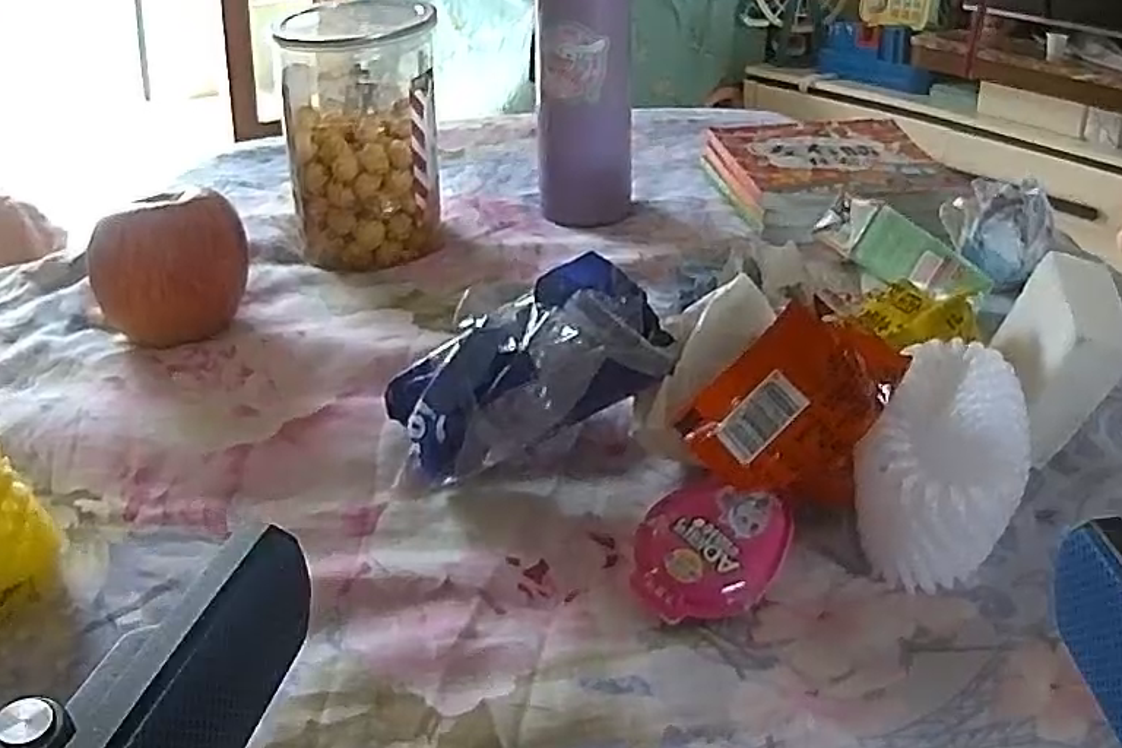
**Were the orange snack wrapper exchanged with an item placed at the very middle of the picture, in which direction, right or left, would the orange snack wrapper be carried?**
left

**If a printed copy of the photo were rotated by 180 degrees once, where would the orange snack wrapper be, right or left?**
left

